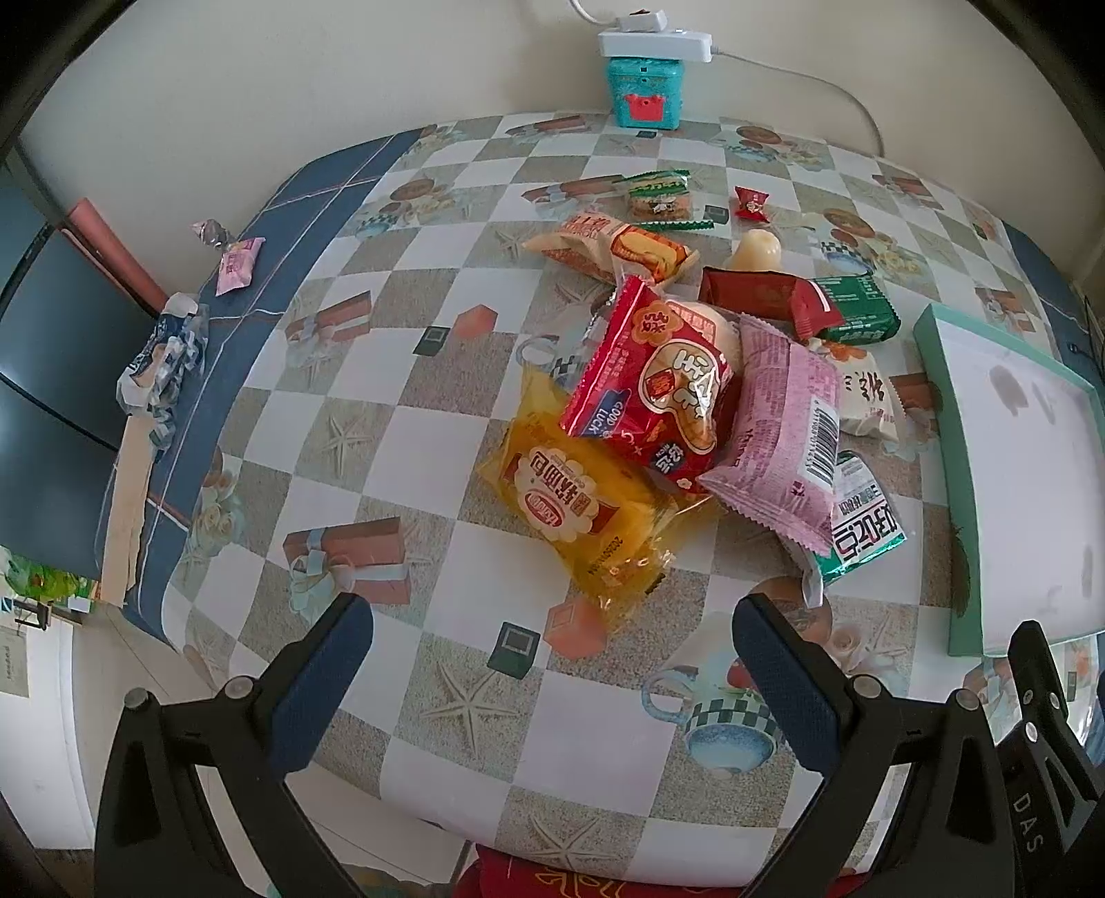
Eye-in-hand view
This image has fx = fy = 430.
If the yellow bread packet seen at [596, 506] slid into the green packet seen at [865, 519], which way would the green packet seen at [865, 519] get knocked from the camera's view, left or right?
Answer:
right
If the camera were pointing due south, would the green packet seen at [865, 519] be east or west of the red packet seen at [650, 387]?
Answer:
west
